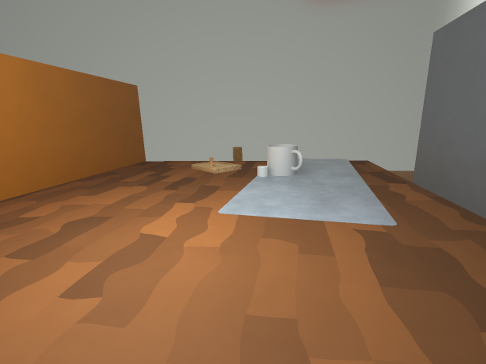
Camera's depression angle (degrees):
13
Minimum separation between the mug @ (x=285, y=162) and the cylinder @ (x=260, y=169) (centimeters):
0.7
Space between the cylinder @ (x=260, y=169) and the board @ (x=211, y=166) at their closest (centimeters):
11.6
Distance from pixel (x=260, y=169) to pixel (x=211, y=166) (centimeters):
18.1
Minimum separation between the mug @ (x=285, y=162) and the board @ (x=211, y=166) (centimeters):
10.4
